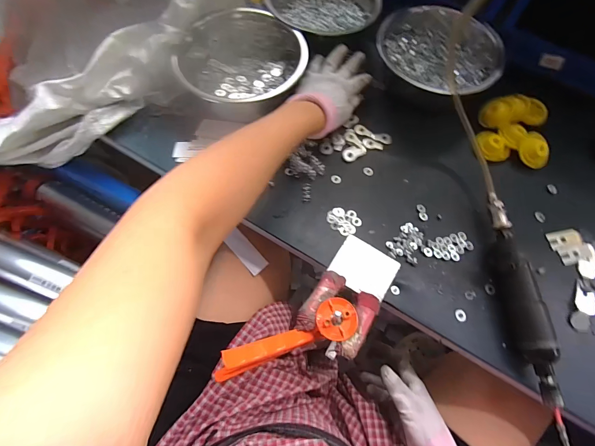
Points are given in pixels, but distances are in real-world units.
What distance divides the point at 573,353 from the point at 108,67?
2.279ft

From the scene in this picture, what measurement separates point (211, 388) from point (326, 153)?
34.5 centimetres

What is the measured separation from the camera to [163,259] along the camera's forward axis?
217 mm

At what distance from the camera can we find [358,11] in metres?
0.532

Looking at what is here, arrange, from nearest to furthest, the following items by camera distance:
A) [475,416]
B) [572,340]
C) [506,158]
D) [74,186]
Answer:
[572,340] < [475,416] < [506,158] < [74,186]

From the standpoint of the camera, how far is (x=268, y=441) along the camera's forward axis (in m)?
0.356

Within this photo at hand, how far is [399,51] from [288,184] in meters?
0.294

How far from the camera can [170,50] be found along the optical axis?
437mm

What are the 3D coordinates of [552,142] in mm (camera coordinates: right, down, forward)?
(398, -126, 461)

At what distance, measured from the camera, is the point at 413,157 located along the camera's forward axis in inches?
18.11

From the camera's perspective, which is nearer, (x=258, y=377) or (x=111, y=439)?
(x=111, y=439)

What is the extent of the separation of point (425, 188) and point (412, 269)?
0.123 m

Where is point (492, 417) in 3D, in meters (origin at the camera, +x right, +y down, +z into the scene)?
(0.259, 0.254, 0.404)

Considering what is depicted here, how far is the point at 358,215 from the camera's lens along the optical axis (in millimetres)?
427

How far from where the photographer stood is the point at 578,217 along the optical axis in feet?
1.380

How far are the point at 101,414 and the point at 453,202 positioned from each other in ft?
1.412

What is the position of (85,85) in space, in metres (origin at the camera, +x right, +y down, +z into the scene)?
(-0.282, -0.186, 0.437)

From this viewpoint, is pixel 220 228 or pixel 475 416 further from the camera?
pixel 475 416

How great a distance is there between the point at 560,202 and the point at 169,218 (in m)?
0.518

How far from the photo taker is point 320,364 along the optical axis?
0.524 metres

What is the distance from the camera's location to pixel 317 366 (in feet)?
1.716

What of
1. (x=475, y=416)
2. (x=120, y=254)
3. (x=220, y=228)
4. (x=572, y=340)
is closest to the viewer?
(x=120, y=254)

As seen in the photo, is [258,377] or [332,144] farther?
[332,144]
